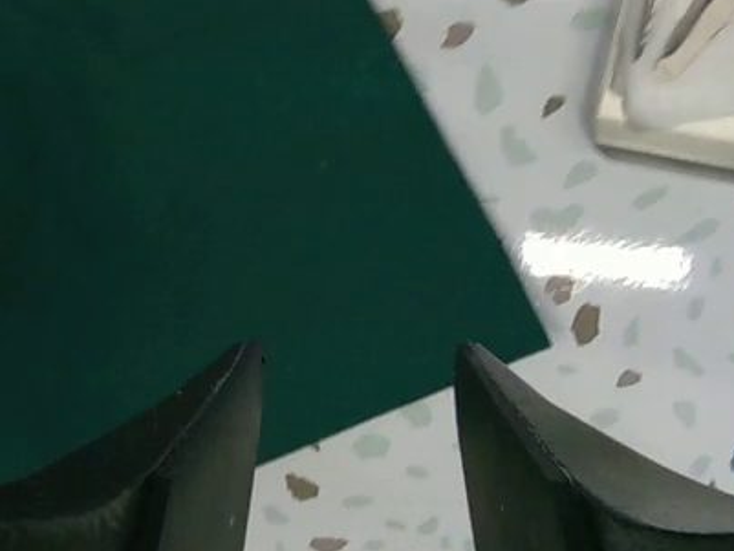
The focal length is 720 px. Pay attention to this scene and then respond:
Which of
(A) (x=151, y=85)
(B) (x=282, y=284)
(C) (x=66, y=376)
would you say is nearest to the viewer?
(A) (x=151, y=85)

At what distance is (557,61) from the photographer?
0.289 metres

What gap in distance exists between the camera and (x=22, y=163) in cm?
33.4

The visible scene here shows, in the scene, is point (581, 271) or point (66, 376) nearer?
point (581, 271)

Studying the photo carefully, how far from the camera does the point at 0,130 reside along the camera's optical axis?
1.082ft

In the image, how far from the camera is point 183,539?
0.085m

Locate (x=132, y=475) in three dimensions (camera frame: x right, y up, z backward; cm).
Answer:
(-2.6, -2.2, -8.0)

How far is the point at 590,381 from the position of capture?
337mm

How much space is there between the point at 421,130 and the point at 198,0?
0.107 meters

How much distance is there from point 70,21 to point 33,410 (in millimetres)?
205

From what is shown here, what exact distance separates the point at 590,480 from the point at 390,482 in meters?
0.304

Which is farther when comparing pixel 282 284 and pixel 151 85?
pixel 282 284

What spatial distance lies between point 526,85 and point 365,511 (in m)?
0.229

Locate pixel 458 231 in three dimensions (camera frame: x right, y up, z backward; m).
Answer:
(0.040, 0.019, -0.317)

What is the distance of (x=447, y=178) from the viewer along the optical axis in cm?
30.9

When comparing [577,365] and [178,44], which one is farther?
[577,365]

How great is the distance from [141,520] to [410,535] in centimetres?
33.5

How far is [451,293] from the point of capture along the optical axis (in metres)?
0.328

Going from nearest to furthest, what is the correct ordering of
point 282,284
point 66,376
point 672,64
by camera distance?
point 672,64 < point 282,284 < point 66,376

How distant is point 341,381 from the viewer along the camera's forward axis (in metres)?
0.352

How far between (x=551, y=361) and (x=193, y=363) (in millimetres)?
175

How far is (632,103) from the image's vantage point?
29.1 cm

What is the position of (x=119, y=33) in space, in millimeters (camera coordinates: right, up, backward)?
(-106, 103, -306)
